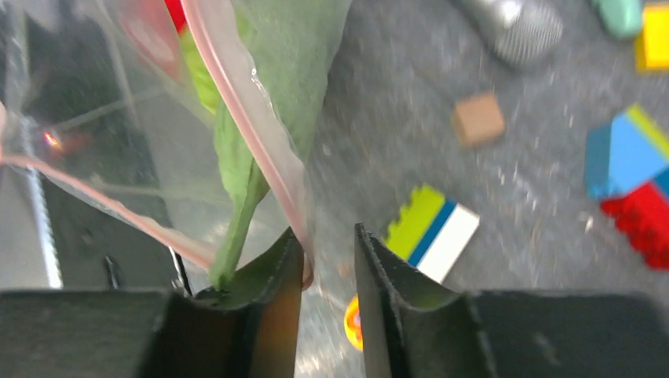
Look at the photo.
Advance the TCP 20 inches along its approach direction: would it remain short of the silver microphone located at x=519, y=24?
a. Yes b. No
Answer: b
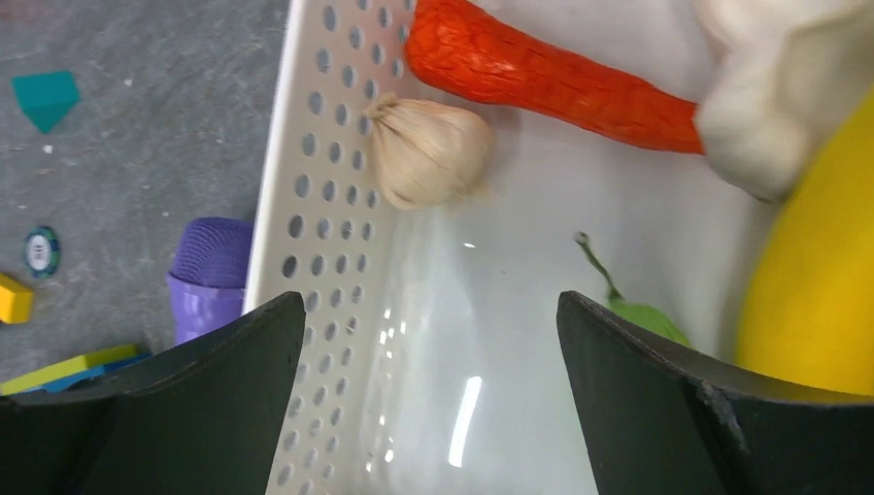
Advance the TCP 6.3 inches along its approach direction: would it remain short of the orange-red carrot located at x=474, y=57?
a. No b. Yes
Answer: a
